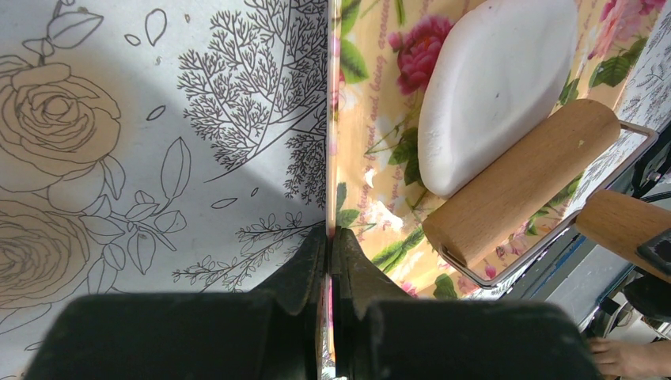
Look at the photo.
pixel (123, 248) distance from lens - 107 mm.
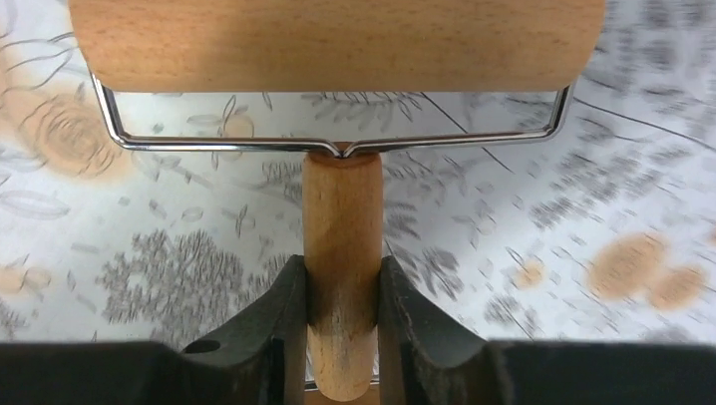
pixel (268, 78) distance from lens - 89 mm.
